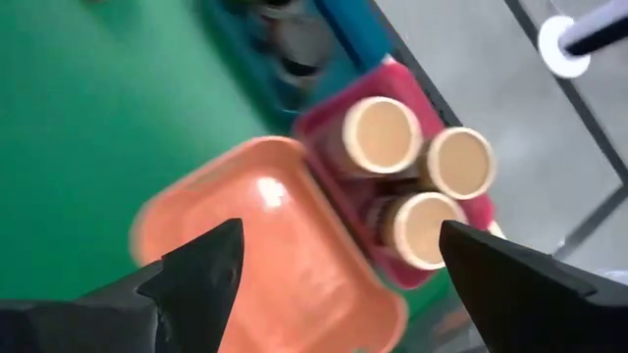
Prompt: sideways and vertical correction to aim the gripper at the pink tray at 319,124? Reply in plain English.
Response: Lining up the fingers on the pink tray at 319,124 means moving them 0.007 meters to the left and 0.001 meters up.

